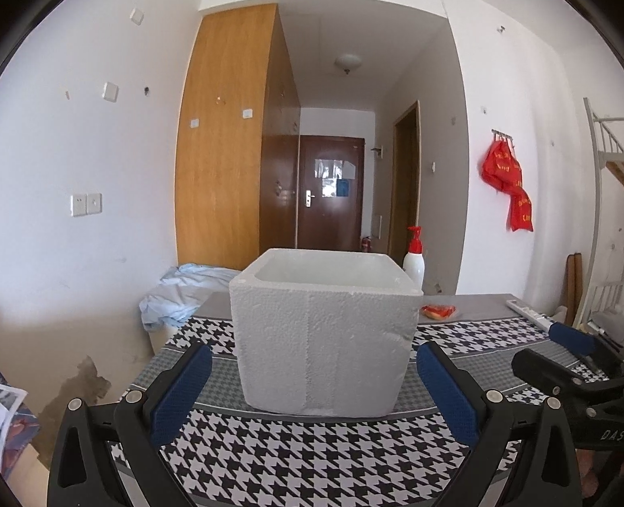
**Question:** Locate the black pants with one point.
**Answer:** Not in the image.

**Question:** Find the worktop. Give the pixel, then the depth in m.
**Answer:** (295,465), 0.18 m

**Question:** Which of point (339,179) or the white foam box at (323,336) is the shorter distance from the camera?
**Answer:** The white foam box at (323,336).

